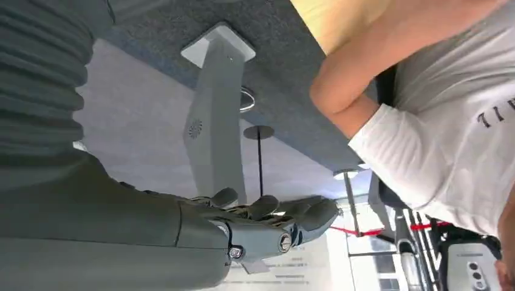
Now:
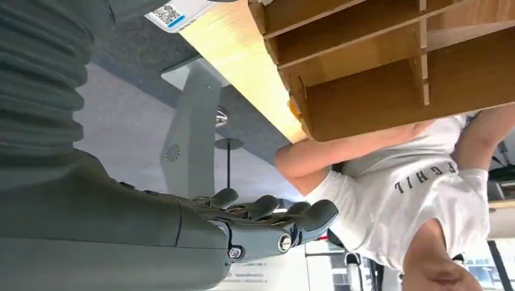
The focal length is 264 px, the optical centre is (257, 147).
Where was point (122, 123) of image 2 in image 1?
[149, 115]
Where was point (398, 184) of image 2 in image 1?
[482, 116]
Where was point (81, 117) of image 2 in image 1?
[109, 110]
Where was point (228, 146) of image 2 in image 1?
[258, 135]
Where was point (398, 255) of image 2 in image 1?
[489, 212]
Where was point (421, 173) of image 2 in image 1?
[514, 101]
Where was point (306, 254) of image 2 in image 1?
[349, 254]
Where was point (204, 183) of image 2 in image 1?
[230, 160]
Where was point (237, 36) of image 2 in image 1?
out of view
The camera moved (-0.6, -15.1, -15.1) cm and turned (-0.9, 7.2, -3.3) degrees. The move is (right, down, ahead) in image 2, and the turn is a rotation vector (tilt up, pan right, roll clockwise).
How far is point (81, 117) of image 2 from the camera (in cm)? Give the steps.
In image 1: (109, 110)
Lens distortion: small
Without the rotation = (109, 110) rotated by (0.9, -7.2, 3.3) degrees = (64, 92)
Disparity in y = 92 - 117 = -25 px
Pixels from centre = 92 - 147 = -55 px
Depth = (focal length · move down - pixels from centre · move ahead) / disparity = (264 · (-15.1) - (-55) · (-15.1)) / (-25) = (-3986.4 - 830.5) / (-25) = -4816.9 / (-25) = 192.7 cm
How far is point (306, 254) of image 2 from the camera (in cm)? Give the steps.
In image 1: (349, 254)
Lens distortion: small
Without the rotation = (349, 254) rotated by (0.9, -7.2, 3.3) degrees = (307, 250)
Disparity in y = 250 - 254 = -4 px, too small to triangulate
Depth ≈ 575.3 cm
